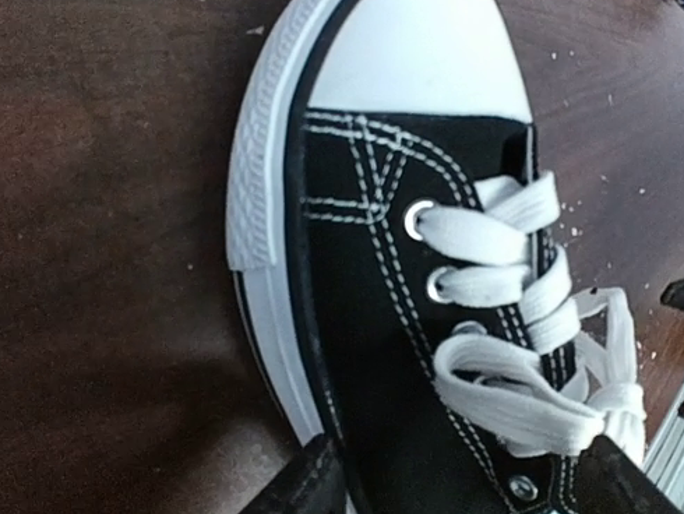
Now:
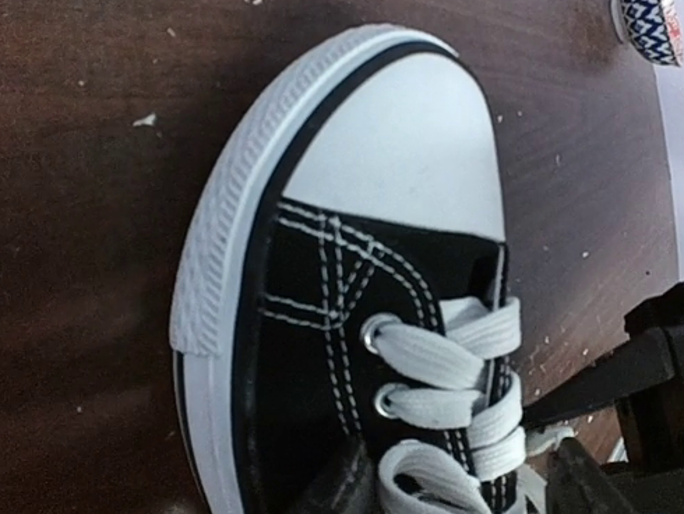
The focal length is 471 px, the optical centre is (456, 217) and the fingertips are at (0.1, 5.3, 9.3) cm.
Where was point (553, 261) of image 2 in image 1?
[611, 192]
